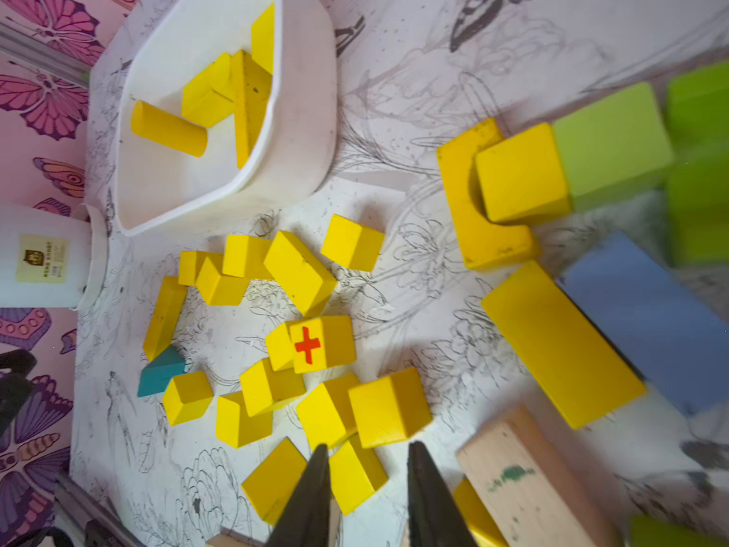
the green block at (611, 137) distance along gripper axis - 6.2 centimetres.
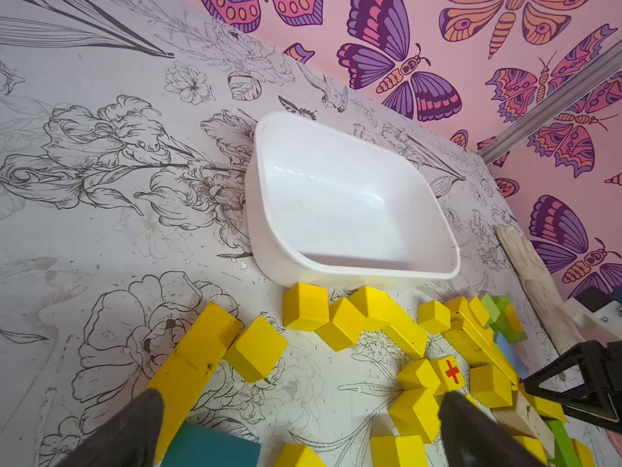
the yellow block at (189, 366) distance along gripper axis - 6.9 centimetres.
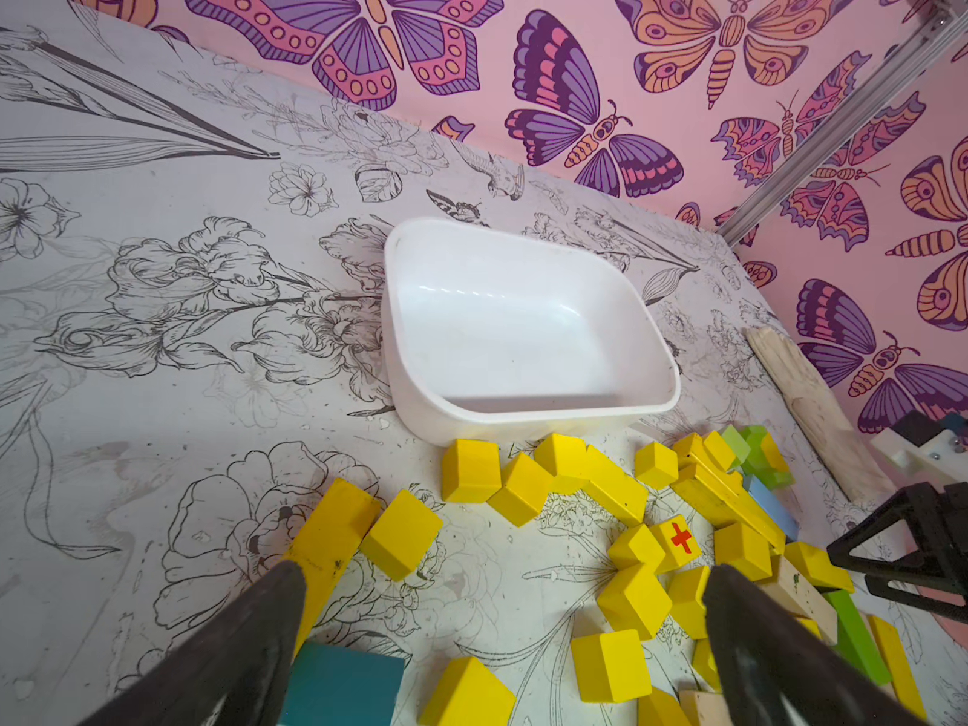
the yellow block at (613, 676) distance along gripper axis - 6.2 centimetres.
